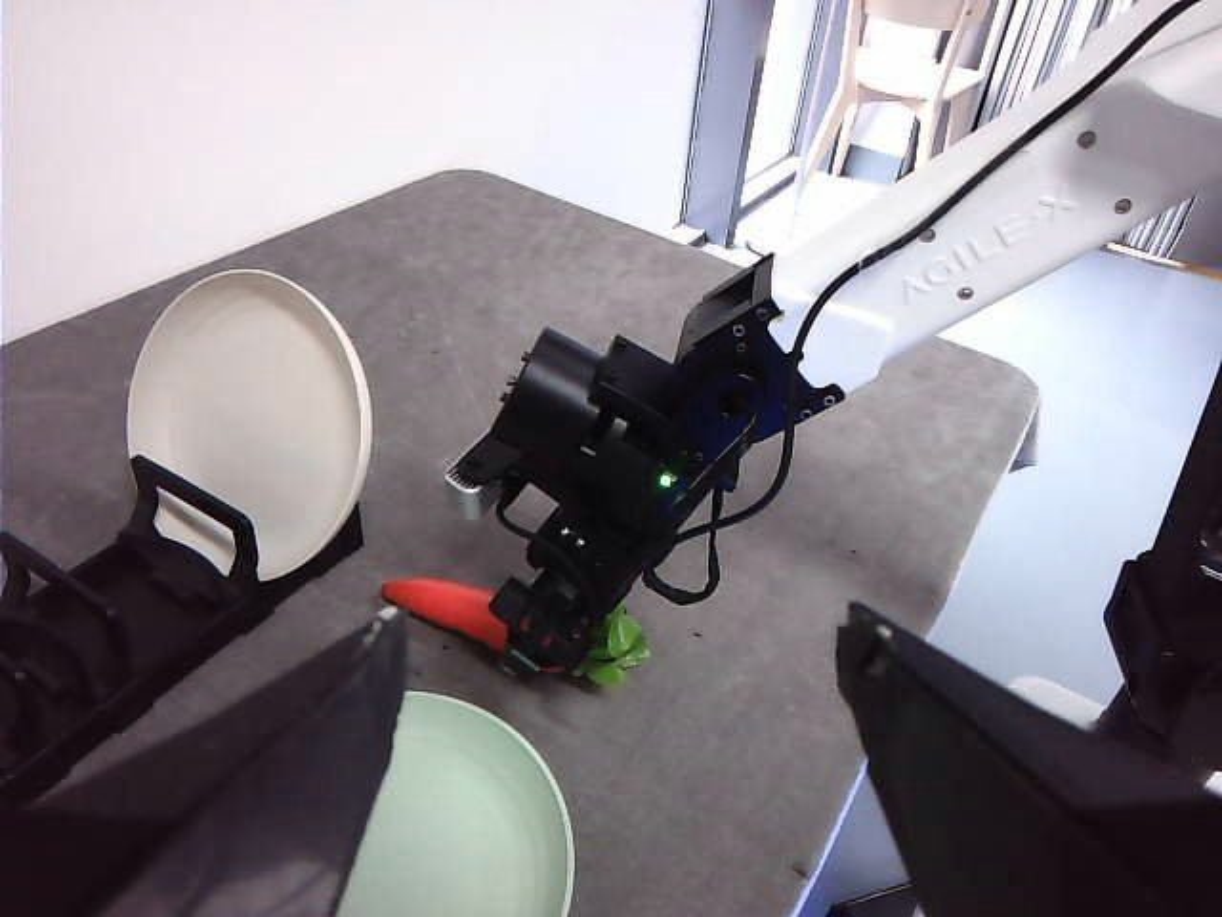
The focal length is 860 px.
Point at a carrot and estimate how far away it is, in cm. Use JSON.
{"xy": [455, 606], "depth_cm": 55.6}
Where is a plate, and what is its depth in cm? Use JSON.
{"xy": [249, 400], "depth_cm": 58.9}
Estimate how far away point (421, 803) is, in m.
0.476
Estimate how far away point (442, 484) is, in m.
0.684
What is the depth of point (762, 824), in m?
0.486
